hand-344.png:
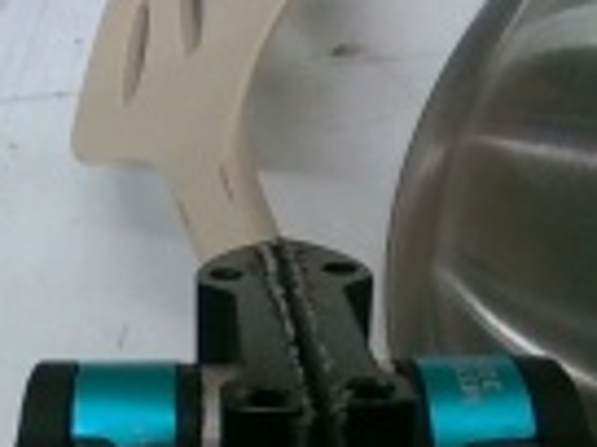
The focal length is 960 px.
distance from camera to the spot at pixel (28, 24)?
Seen from the camera, the spot at pixel (28, 24) lies at a depth of 288 mm.
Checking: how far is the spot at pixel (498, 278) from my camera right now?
Measured from the camera, the spot at pixel (498, 278) is 155 mm away.
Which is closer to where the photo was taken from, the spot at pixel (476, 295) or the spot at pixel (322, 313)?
Out of the spot at pixel (476, 295) and the spot at pixel (322, 313), closest to the camera is the spot at pixel (322, 313).
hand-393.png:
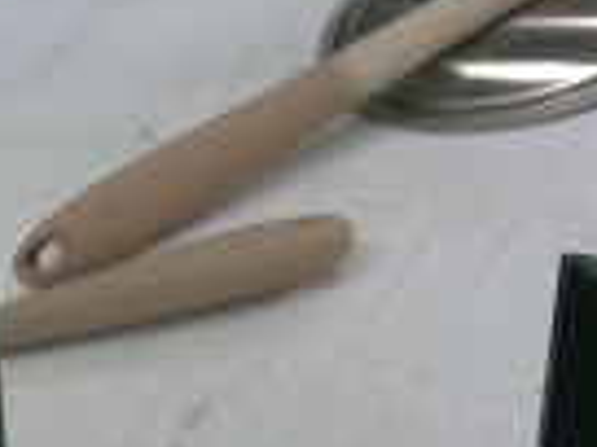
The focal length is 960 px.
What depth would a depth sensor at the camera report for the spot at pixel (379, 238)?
The spot at pixel (379, 238) has a depth from the camera of 255 mm.
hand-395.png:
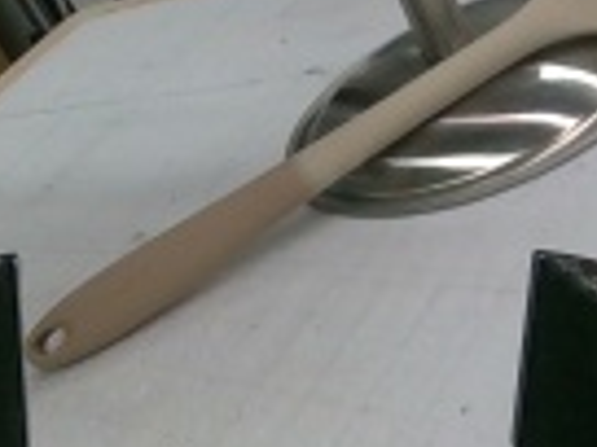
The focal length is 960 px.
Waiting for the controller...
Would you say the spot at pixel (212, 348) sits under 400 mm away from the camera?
Yes.
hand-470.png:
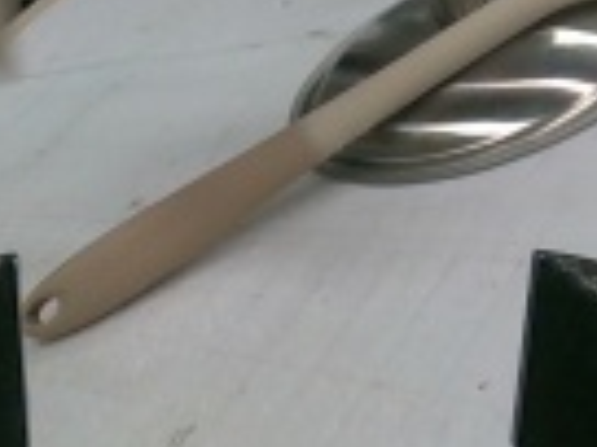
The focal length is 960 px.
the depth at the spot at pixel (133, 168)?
In this image, the depth of the spot at pixel (133, 168) is roughly 410 mm.
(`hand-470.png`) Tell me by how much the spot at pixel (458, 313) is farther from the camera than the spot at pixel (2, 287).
Depth-wise, the spot at pixel (458, 313) exceeds the spot at pixel (2, 287) by 155 mm.
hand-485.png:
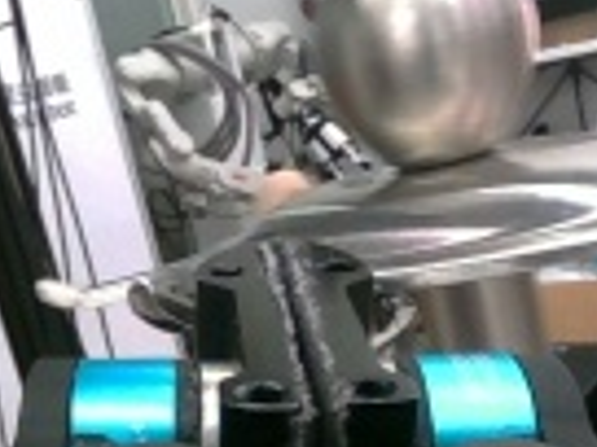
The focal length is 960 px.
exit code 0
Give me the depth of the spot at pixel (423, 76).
The spot at pixel (423, 76) is at a depth of 136 mm.
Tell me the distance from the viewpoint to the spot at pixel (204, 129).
The image puts the spot at pixel (204, 129) at a depth of 2978 mm.
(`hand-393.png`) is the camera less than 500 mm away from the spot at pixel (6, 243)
Yes.
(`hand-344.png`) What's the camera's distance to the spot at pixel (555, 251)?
The distance from the camera to the spot at pixel (555, 251) comes out to 150 mm.
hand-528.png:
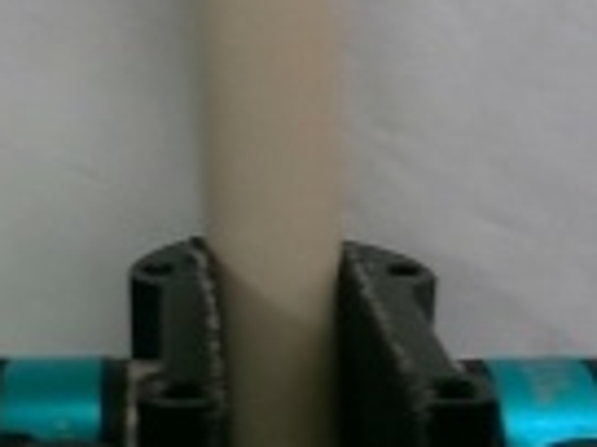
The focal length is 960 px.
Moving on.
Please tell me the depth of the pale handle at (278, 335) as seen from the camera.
The camera is separated from the pale handle at (278, 335) by 92 mm.
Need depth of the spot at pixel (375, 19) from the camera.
The camera sees the spot at pixel (375, 19) at a depth of 115 mm.
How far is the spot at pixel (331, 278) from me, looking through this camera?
The spot at pixel (331, 278) has a depth from the camera of 94 mm.
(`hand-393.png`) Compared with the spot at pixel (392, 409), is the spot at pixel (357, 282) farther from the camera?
Yes.
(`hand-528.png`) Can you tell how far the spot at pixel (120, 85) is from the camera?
Looking through the camera, the spot at pixel (120, 85) is about 115 mm away.
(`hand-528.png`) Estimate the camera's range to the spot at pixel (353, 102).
The estimated depth of the spot at pixel (353, 102) from the camera is 114 mm.
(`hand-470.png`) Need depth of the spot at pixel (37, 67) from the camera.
The camera sees the spot at pixel (37, 67) at a depth of 586 mm.
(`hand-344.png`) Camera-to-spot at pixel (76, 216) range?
The depth of the spot at pixel (76, 216) is 239 mm.
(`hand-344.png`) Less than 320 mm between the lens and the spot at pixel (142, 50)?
Yes.
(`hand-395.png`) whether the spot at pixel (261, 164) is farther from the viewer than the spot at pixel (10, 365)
Yes.
